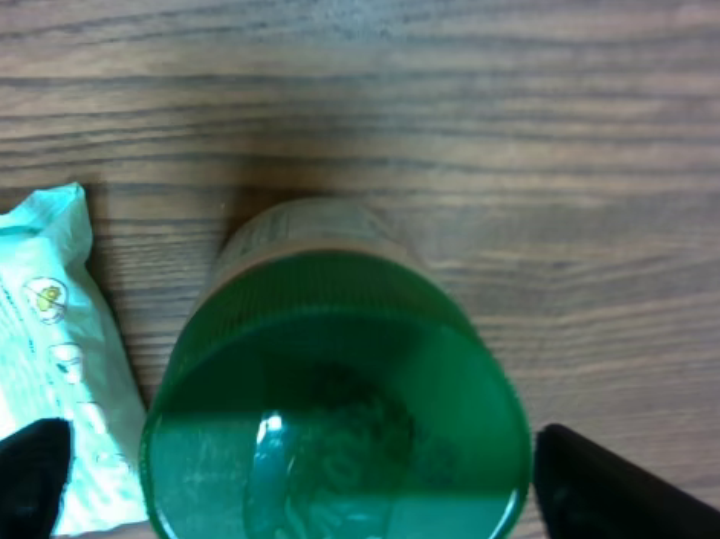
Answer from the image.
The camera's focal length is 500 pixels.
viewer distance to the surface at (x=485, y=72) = 14 cm.
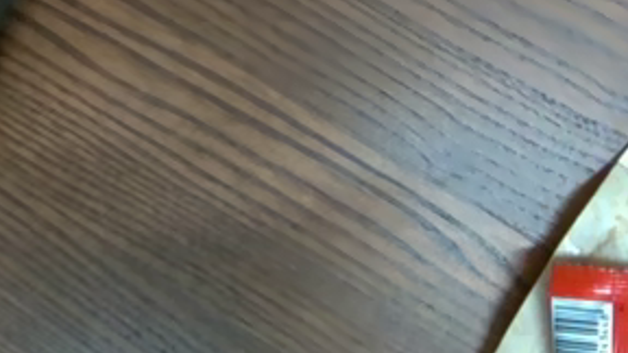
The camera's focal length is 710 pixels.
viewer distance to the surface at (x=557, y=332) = 21 cm.
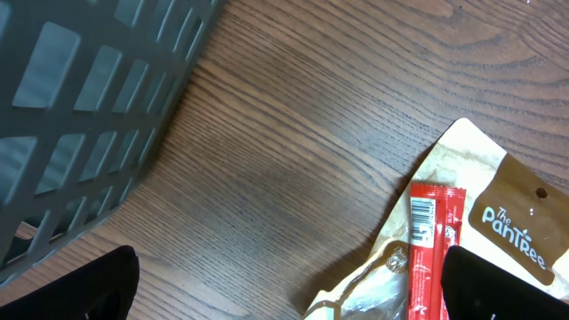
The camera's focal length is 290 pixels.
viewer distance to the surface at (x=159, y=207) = 24 cm.
